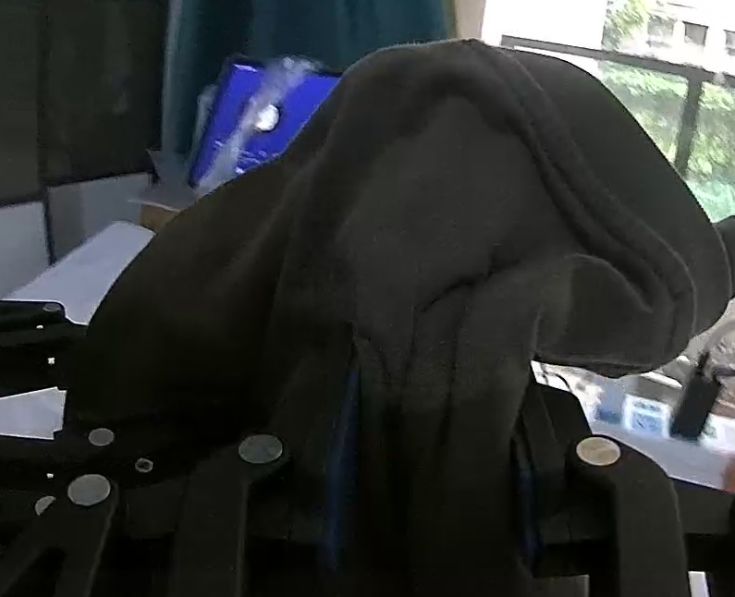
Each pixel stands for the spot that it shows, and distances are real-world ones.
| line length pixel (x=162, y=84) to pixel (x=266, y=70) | 181 millimeters |
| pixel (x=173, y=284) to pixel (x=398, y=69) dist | 82 millimeters |
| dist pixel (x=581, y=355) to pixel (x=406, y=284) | 37 millimeters |
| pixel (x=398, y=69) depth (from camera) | 131 millimeters |
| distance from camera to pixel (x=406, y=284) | 110 millimeters |
